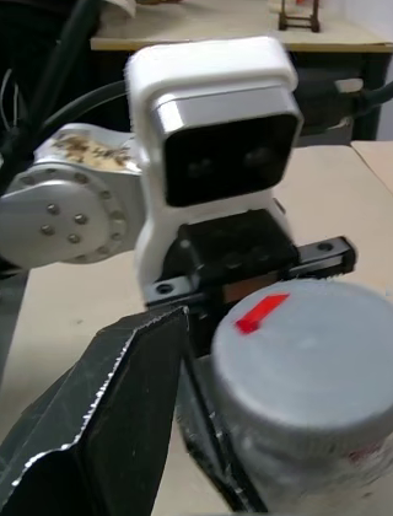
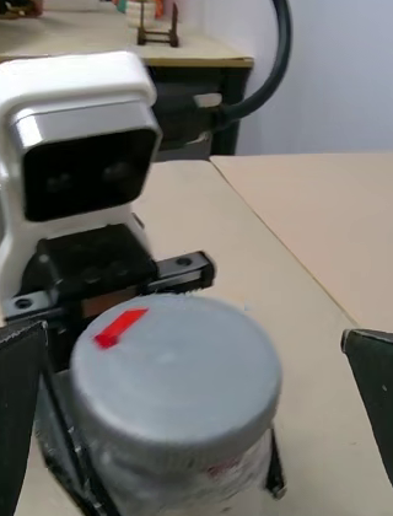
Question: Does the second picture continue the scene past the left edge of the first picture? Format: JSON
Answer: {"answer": "no"}

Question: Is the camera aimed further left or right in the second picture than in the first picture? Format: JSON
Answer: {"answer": "right"}

